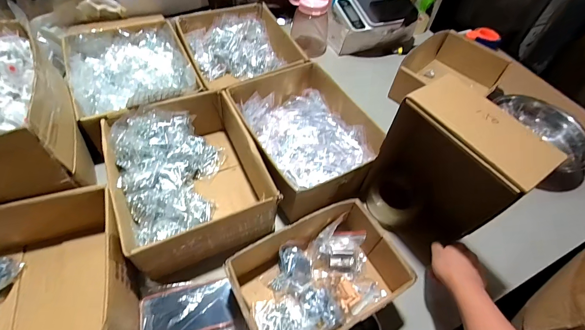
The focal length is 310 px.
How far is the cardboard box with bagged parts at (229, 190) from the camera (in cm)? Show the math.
Edge pixels: (166, 100), (215, 268)
True span ≈ 34.6 cm
Apparent span = sqrt((215 - 166)^2 + (268 - 100)^2) = 175 px
Distance = focal length * true span / apparent span = 310 * 34.6 / 175 = 61.3 cm
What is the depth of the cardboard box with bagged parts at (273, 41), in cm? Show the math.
Edge pixels: (194, 67), (295, 42)
True span ≈ 29.3 cm
Apparent span = sqrt((295 - 194)^2 + (67 - 42)^2) = 104 px
Distance = focal length * true span / apparent span = 310 * 29.3 / 104 = 87.3 cm
